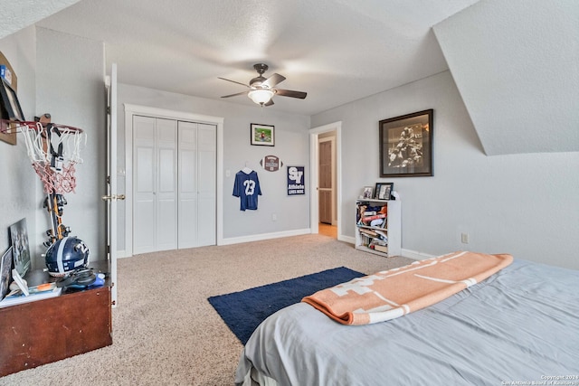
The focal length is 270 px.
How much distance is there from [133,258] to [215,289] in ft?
5.98

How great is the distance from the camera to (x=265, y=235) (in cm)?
508

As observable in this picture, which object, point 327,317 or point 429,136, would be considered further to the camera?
point 429,136

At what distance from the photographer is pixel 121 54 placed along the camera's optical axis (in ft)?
9.62

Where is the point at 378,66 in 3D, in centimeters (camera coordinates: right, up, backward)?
(106, 151, -322)

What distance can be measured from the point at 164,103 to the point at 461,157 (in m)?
4.17

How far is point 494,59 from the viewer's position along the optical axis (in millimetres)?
2320

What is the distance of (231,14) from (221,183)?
9.10 feet

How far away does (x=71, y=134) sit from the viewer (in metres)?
2.28

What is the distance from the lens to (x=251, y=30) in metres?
2.46

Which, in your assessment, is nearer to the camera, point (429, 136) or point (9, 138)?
point (9, 138)

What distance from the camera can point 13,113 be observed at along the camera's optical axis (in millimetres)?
1637

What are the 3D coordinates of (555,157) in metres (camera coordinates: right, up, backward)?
(2.52, 0.33, -2.56)

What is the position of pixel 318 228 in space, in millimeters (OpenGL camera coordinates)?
(673, -807, -6195)

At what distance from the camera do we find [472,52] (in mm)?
2383

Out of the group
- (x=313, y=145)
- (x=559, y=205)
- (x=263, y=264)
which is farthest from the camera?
(x=313, y=145)

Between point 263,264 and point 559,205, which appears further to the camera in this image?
point 263,264

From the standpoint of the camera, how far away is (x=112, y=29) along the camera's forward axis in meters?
2.43

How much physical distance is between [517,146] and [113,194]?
12.4ft

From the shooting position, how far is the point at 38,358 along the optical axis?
1556 mm

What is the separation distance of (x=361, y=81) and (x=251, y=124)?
2063mm

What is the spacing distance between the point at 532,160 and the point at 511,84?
0.84 meters

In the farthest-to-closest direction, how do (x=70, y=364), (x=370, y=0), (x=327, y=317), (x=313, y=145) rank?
(x=313, y=145) → (x=370, y=0) → (x=70, y=364) → (x=327, y=317)
